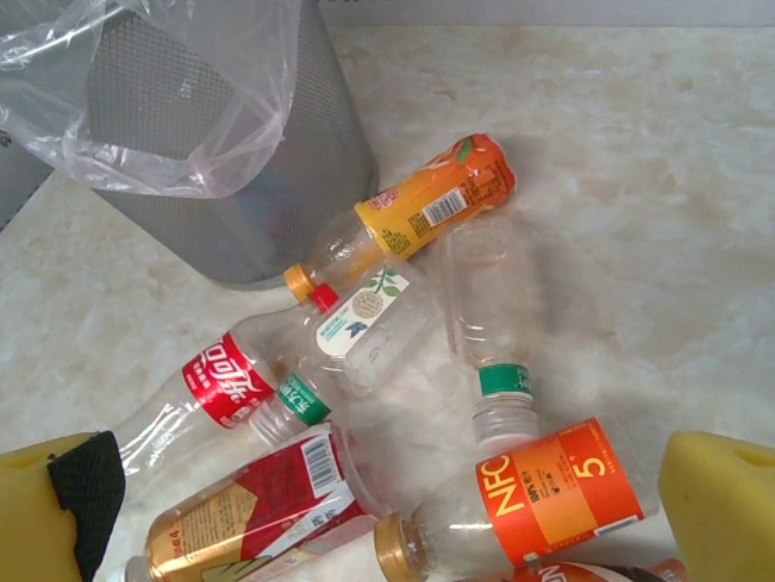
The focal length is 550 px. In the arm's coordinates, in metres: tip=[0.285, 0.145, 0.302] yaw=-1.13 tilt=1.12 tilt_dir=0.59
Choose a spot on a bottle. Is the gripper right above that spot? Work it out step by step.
Bottle: at (469, 179)
Spot straight below the gripper: below the picture
Offset right in the picture ≈ -0.003 m
Offset up in the picture ≈ 0.279 m
Picture right, in the arm's axes = (cos(yaw), sin(yaw)) = (cos(-1.13), sin(-1.13)) = (0.427, -0.904)
Picture up, in the arm's axes = (-sin(yaw), cos(yaw)) = (0.904, 0.427)
Move = offset right × picture right + offset up × picture up = -0.003 × (0.427, -0.904) + 0.279 × (0.904, 0.427) = (0.251, 0.122) m
New position = tip + move = (0.285, 0.145) + (0.251, 0.122) = (0.536, 0.267) m
Length of the move = √(0.251² + 0.122²) = 0.279 m
Lined up (within 0.02 m)? 0.279 ≥ 0.02, so no
